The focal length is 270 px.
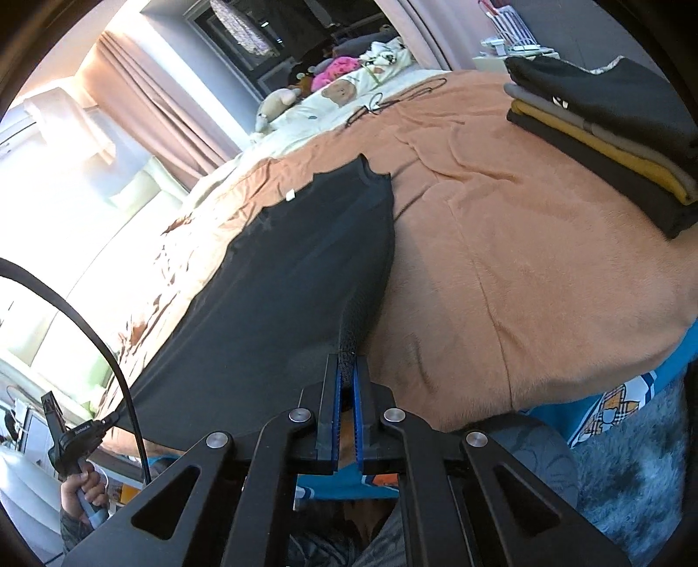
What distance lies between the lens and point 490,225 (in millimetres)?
204

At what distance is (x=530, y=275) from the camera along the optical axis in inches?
6.35

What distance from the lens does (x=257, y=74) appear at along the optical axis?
1493 millimetres

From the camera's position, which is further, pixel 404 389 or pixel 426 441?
pixel 404 389

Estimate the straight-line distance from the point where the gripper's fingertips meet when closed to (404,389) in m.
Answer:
0.058

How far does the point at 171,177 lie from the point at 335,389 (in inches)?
71.16

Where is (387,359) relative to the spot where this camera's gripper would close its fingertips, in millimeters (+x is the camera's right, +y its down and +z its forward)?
(28, 8, 56)

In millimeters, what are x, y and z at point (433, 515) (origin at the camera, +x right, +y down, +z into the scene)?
(18, 46, 41)

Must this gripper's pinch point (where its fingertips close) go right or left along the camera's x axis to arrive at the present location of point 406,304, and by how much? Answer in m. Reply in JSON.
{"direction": "right", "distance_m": 0.044}

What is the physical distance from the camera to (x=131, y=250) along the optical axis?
106.4 centimetres

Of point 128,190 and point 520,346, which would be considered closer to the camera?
point 520,346

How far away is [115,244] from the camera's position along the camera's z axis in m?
0.990

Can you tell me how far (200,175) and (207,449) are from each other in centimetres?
164.3

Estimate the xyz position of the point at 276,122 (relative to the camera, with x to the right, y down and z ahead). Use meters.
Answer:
(-0.379, -0.945, 1.270)

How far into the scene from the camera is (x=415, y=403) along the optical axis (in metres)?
0.158

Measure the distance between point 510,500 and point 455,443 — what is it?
2.6 cm

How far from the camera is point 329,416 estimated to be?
3.16 inches

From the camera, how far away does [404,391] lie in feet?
0.546

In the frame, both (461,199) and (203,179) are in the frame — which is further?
(203,179)

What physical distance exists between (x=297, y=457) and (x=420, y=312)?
14.8 cm

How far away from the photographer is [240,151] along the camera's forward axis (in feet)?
4.129

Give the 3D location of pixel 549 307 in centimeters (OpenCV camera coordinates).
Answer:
(13.2, 0.9, 14.3)

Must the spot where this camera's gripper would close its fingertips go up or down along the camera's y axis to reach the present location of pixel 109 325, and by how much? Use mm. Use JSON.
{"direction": "down", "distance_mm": 90}

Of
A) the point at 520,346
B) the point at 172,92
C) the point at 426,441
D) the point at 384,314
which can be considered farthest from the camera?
the point at 172,92

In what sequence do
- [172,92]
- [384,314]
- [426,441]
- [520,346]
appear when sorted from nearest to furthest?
[426,441] → [520,346] → [384,314] → [172,92]

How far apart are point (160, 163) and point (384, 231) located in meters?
1.709

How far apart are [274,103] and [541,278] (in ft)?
5.387
